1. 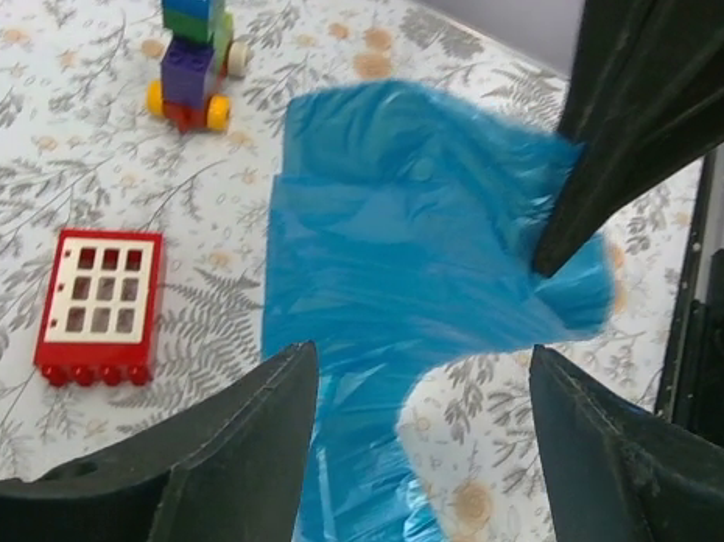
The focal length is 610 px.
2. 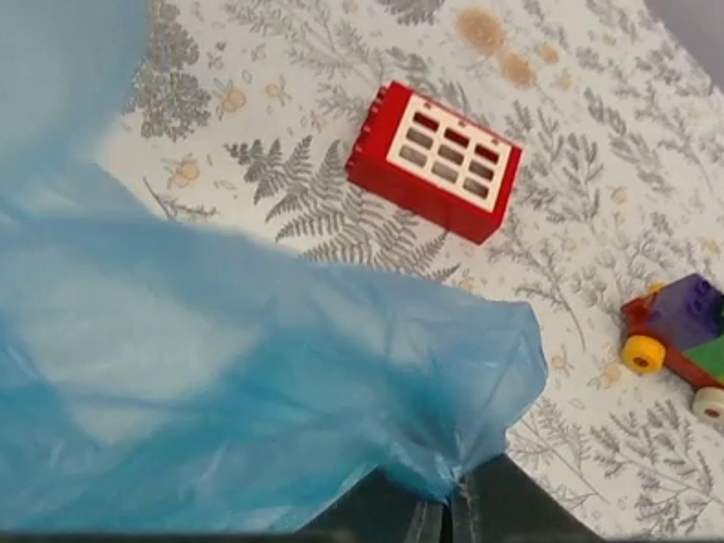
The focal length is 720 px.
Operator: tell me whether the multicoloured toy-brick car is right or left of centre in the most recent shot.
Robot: right
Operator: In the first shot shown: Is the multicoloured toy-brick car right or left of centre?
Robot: left
